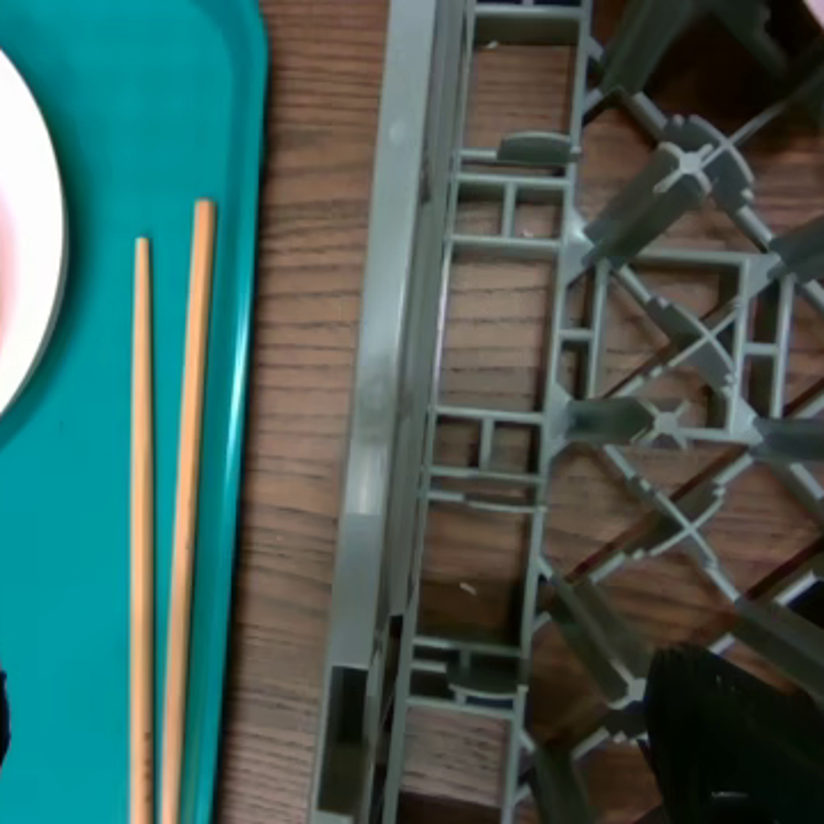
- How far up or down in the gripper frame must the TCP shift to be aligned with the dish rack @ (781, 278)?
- Up by 1.7 centimetres
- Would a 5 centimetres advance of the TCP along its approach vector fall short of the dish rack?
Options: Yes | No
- Yes
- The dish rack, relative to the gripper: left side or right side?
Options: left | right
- right
